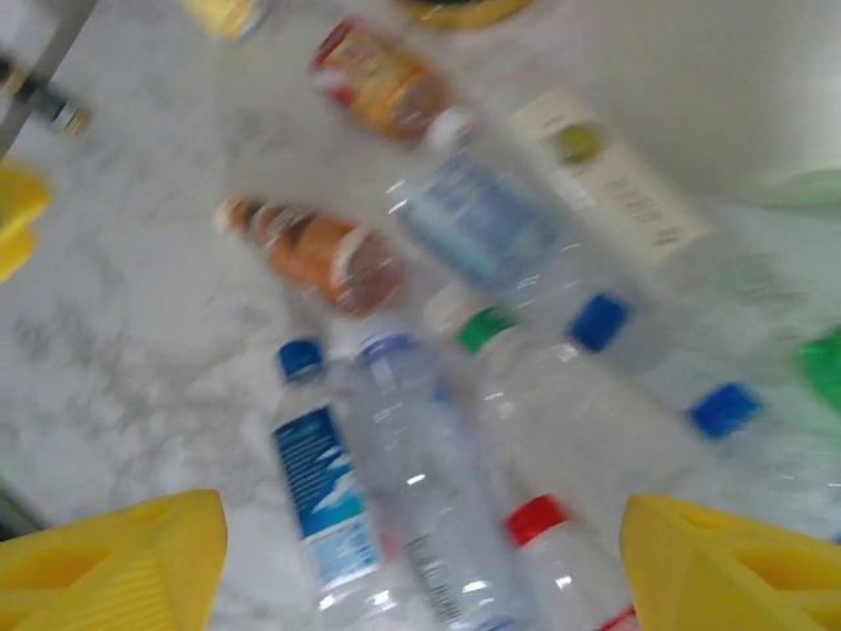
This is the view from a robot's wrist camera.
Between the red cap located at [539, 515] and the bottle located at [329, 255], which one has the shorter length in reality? red cap
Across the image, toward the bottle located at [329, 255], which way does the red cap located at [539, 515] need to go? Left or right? left
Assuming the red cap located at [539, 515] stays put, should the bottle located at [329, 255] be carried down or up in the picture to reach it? down
